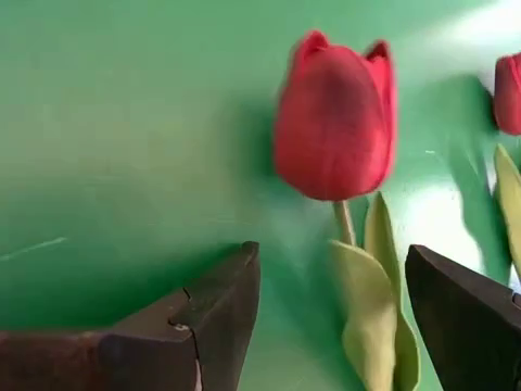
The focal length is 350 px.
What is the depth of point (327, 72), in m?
0.092
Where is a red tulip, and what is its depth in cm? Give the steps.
Position in the image: (335, 130)
Edges: (329, 200), (343, 46)
Apparent size = √((343 − 329)² + (200 − 46)²) = 155 px
Physical size ≈ 4.2 cm
Distance from the camera = focal length × physical size / apparent size = 350 × 4.2 / 155 = 9.5 cm
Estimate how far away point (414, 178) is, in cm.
15.5
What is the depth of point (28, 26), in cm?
7.9
